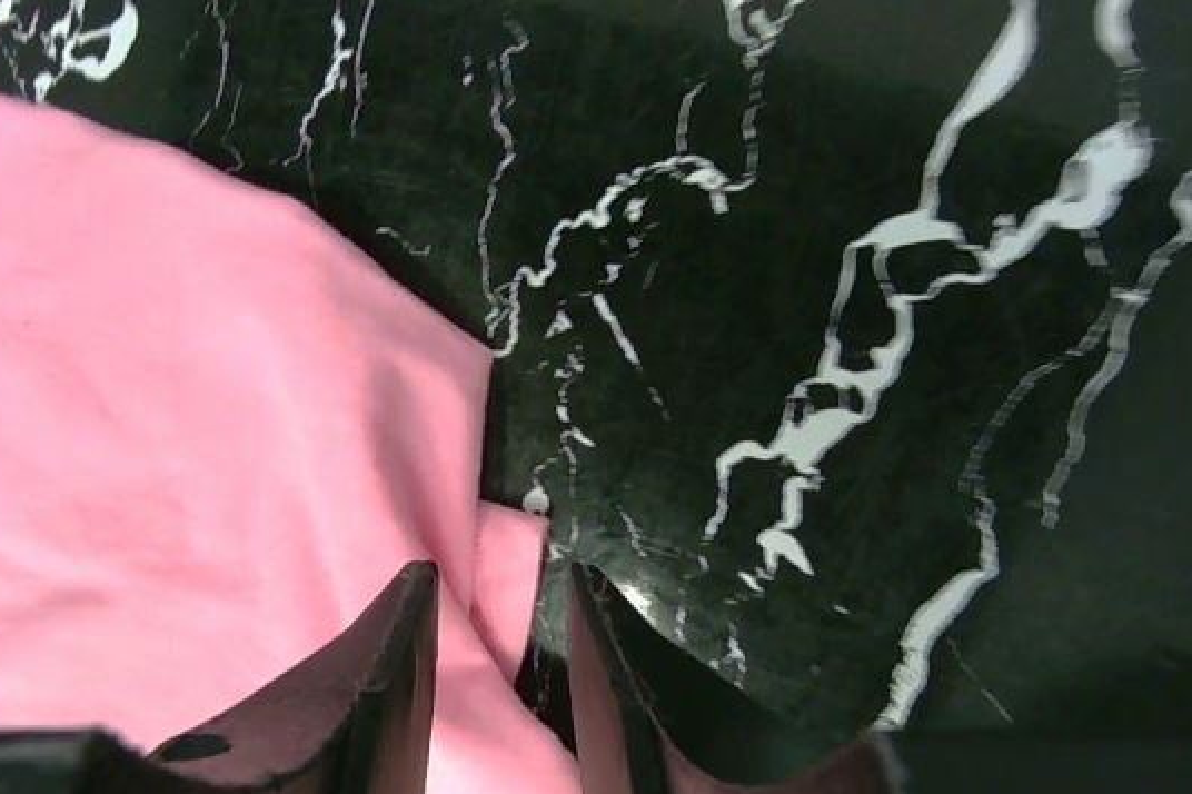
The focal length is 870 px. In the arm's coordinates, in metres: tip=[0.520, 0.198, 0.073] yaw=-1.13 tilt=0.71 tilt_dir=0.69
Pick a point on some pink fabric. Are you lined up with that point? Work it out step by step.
Pink fabric: pixel (127, 430)
Where the gripper would land if lowered vertically: (553, 505)
Gap right in the picture ≈ -0.109 m
Gap up in the picture ≈ 0.017 m
Picture right, in the arm's axes = (cos(yaw), sin(yaw)) = (cos(-1.13), sin(-1.13)) = (0.427, -0.904)
Picture up, in the arm's axes = (-sin(yaw), cos(yaw)) = (0.904, 0.427)
Move = gap right × picture right + gap up × picture up = -0.109 × (0.427, -0.904) + 0.017 × (0.904, 0.427) = (-0.031, 0.106) m
Goal = tip + move = (0.520, 0.198) + (-0.031, 0.106) = (0.489, 0.304) m
Length of the move = √((-0.031)² + 0.106²) = 0.110 m
Lined up (within 0.02 m)? 0.110 ≥ 0.02, so no
